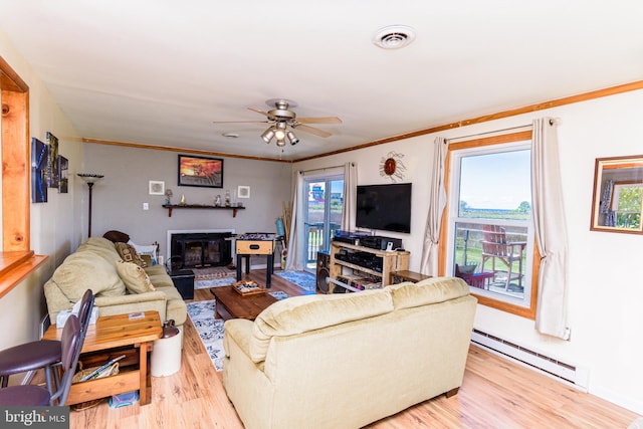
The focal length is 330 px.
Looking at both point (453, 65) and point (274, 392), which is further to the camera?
point (453, 65)

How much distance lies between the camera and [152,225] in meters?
6.01

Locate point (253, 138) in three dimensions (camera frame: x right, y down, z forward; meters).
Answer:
(-1.02, -1.15, 4.93)

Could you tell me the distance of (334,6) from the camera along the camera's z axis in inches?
62.4

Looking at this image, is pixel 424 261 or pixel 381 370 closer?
pixel 381 370

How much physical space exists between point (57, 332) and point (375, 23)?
9.24 ft

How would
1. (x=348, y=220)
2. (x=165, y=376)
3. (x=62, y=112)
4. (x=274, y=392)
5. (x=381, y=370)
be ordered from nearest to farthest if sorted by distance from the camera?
(x=274, y=392), (x=381, y=370), (x=165, y=376), (x=62, y=112), (x=348, y=220)

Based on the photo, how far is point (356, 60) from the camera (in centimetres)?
220

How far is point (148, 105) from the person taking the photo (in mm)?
3391

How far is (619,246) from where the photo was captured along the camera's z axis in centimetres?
251

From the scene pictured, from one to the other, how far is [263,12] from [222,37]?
396 mm

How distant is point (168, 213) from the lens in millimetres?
6129

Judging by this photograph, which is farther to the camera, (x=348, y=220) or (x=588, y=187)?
(x=348, y=220)

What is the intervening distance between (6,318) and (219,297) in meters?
1.80

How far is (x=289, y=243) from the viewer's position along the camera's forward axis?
268 inches

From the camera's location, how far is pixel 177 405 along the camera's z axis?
2.29 meters

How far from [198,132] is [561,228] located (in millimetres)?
4368

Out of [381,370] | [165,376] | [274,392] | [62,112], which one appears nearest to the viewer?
[274,392]

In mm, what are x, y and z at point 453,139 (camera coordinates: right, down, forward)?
(1508, -860, 3738)

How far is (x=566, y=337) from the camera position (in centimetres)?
275

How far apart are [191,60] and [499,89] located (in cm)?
239

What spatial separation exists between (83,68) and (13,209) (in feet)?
3.72

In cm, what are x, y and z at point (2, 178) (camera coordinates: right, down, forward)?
(-216, -24, 222)
